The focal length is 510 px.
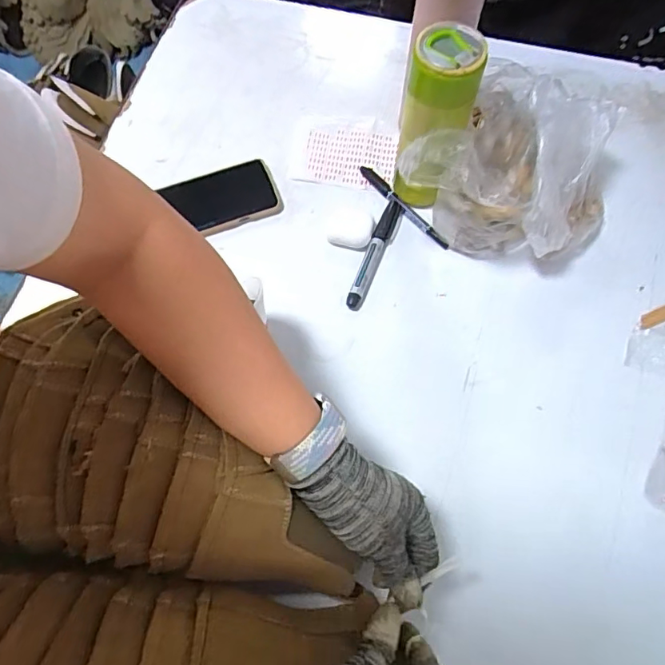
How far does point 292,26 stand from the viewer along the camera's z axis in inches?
28.47

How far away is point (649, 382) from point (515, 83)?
1.232ft

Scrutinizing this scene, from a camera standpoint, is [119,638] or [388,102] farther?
[388,102]

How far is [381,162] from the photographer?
0.631 meters

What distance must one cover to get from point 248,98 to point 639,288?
524mm

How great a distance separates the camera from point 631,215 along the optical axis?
0.603 meters

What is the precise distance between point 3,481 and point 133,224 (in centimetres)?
20.4

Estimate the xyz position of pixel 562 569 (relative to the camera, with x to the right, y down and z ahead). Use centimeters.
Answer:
(20.8, 21.5, 46.0)

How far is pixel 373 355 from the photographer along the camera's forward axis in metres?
0.532

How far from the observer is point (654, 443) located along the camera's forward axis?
1.594 ft

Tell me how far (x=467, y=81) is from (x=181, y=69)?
0.442 meters

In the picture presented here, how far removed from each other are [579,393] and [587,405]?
0.044 ft

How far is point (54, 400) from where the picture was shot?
1.149 ft

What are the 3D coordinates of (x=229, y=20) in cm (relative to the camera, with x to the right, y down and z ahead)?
(-14.5, -43.9, 71.5)

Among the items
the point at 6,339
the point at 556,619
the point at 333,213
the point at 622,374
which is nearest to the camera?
the point at 6,339

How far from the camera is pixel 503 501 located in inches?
19.01

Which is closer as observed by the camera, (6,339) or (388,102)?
(6,339)

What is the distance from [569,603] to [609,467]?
12.8cm

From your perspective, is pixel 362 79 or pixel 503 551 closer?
pixel 503 551

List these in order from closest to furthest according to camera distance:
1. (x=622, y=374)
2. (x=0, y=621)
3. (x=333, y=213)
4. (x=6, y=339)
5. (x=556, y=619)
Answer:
(x=0, y=621), (x=6, y=339), (x=556, y=619), (x=622, y=374), (x=333, y=213)

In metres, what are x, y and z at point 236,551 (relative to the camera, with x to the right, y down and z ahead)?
(-0.066, 0.150, 0.348)

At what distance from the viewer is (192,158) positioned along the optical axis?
64.3cm

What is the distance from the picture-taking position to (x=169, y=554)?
0.347 m
